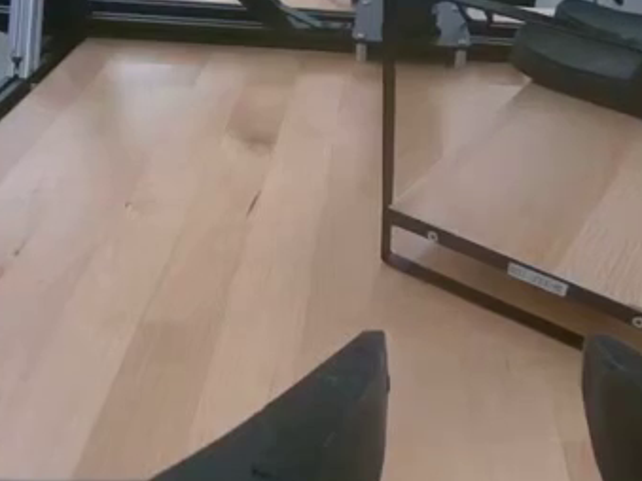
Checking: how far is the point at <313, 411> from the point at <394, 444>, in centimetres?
It comes to 24.7 cm.

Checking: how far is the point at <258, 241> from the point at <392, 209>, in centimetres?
It comes to 10.4 cm.

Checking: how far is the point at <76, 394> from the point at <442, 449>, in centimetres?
It comes to 19.1 cm.

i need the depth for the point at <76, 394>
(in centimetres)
Close to 33.9 cm.

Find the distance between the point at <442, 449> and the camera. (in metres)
Approximately 0.299 m.

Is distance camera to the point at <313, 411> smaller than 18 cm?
yes

